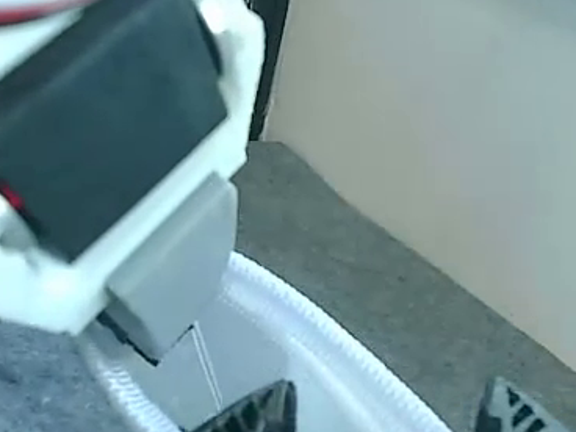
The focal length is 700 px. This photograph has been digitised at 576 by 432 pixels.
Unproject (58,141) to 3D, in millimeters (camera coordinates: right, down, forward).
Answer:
(-24, -8, 79)

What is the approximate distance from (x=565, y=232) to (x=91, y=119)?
435 millimetres

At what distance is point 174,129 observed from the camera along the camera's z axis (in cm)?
9.2

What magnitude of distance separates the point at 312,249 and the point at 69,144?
1.559 feet

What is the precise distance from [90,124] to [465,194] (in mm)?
474

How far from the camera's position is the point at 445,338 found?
18.89 inches

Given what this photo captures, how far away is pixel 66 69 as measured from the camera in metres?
0.08

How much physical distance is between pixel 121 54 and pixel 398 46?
0.51 m

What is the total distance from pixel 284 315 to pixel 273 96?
597 millimetres

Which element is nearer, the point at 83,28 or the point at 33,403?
the point at 83,28

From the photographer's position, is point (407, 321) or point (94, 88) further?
point (407, 321)

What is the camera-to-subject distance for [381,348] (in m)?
0.45

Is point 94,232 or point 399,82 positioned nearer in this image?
point 94,232

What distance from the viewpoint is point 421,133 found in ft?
1.83

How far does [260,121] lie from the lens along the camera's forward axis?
2.391 ft

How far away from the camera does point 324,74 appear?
64.6 centimetres

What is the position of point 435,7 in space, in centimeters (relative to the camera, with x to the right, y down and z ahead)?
(11.1, -15.6, 53.2)

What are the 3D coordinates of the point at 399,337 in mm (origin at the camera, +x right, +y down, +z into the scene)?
(75, 82, 468)

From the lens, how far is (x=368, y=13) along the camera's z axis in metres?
0.59

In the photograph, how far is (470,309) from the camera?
1.715 feet

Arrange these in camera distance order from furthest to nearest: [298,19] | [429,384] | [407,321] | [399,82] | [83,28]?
[298,19]
[399,82]
[407,321]
[429,384]
[83,28]

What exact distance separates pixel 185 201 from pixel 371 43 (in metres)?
0.52

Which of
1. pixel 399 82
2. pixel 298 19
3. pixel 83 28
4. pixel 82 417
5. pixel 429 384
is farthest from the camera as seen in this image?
pixel 298 19
